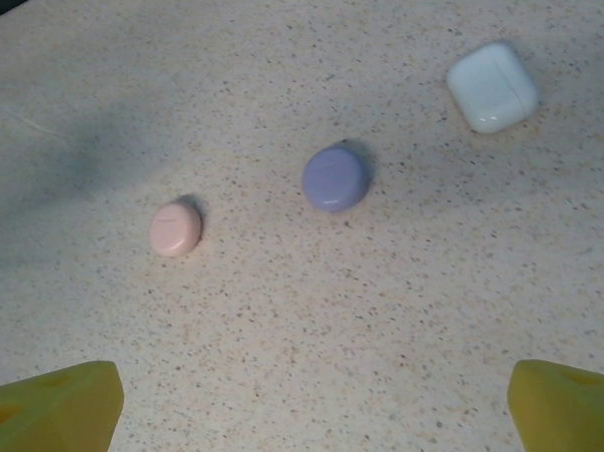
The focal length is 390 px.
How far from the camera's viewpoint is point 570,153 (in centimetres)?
24.0

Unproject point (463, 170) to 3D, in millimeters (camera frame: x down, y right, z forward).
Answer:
(-38, 110, 264)

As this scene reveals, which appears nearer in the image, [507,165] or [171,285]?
[507,165]

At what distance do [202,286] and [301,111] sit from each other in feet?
0.556

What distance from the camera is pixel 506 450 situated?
21.5 cm

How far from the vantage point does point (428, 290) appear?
10.00 inches

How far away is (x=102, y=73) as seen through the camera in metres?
0.462

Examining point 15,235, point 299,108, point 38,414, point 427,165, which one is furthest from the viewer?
point 15,235

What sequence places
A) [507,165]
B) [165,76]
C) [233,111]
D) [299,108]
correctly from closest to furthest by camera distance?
[507,165]
[299,108]
[233,111]
[165,76]

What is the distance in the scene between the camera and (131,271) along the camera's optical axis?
0.365m

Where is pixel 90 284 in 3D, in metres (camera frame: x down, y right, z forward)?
(0.058, -0.208, 0.383)

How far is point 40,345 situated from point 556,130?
0.486m

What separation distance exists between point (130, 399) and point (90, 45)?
418 millimetres

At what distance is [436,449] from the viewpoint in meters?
0.229

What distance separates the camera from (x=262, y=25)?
0.375m

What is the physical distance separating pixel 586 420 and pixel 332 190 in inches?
8.77

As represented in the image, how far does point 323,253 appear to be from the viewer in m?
0.291

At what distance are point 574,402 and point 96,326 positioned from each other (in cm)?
38.9

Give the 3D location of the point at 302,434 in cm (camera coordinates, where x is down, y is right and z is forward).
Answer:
(14.3, 0.1, 26.3)

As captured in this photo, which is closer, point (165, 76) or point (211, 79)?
point (211, 79)

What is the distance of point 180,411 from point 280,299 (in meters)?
0.122

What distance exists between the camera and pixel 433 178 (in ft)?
0.891

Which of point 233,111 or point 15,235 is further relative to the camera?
point 15,235
